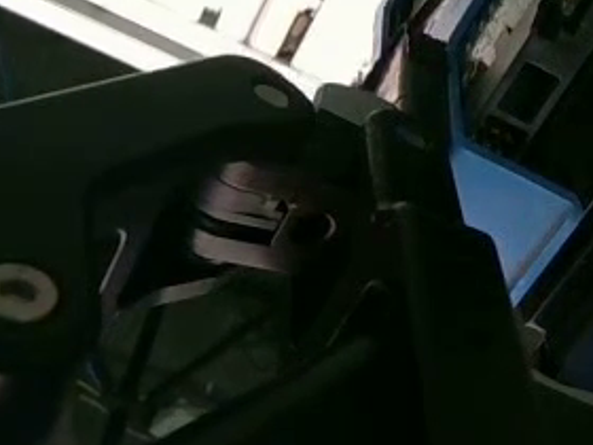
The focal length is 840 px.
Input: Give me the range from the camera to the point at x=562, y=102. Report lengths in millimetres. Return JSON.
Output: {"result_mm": 125}
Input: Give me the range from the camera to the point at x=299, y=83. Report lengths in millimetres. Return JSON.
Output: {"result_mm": 425}
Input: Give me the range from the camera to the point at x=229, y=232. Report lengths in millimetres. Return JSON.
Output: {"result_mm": 112}
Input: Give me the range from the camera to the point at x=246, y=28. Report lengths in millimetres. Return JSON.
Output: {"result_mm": 414}
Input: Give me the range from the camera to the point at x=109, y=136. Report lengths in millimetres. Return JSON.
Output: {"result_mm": 96}
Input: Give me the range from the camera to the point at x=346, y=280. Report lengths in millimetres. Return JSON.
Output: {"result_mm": 103}
